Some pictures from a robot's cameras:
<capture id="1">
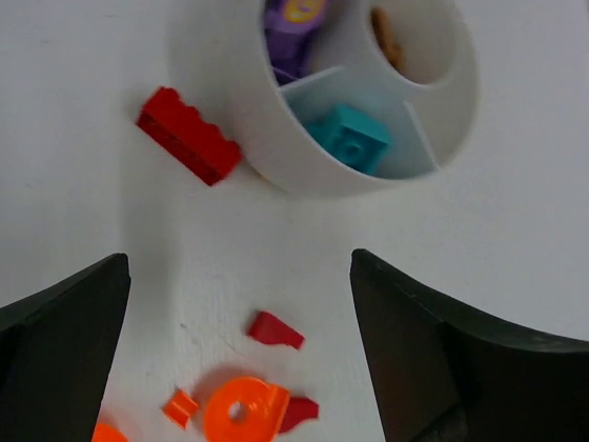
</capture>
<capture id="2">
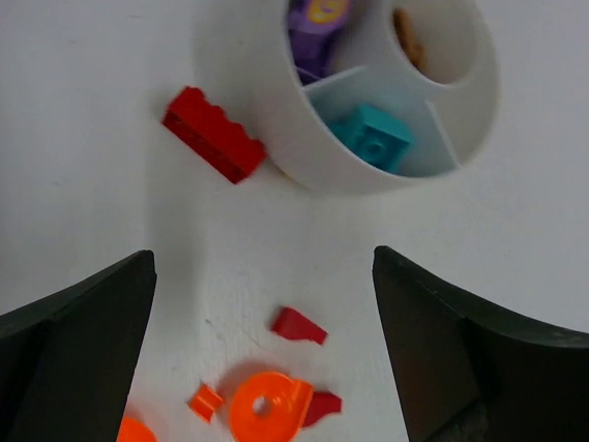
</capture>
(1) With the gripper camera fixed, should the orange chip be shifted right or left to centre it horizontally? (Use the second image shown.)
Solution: right
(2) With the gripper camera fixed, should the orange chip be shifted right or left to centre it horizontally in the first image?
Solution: right
